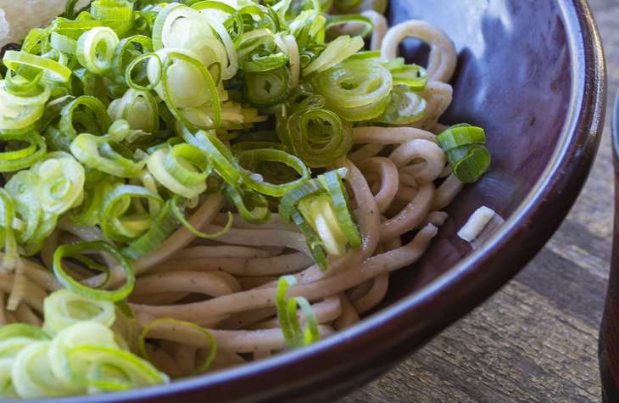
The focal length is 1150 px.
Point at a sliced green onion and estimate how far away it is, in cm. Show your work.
Pixel: (111, 369)
Opposite edges: (67, 360), (168, 380)
Size in pixels = sqrt((168 - 67)**2 + (380 - 360)**2) = 103 px
Actual size ~ 2.2 cm
Distance = focal length * actual size / size in pixels = 1150 * 2.2 / 103 = 24.6 cm
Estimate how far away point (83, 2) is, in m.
0.333
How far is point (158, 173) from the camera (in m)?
0.278
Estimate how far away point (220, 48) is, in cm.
30.0
